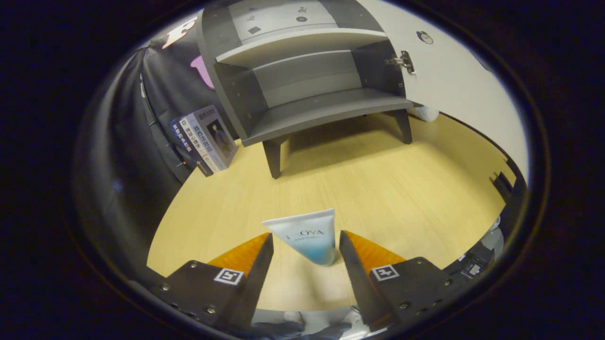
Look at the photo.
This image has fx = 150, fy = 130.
Prompt: Distance of the grey cabinet at (303, 84) from camera < 30 cm? Answer yes or no.
Response: no

Prompt: Estimate the distance between the camera and the wooden table at (387, 189). Report lengths in centimetres.
Response: ~25 cm

Prompt: Need depth of the spot at (355, 273) from the camera. Report lengths in centimetres.
Response: ~9 cm

Prompt: How far is the grey cabinet at (303, 84) away from the spot at (258, 169), in centimetres?
Response: ~37 cm

Prompt: need distance the spot at (355, 273) to the wooden table at (387, 189)
Report lengths in centimetres.
Response: ~20 cm

Prompt: From the camera, how far is the spot at (362, 286), in centimetres?
Response: ~7 cm

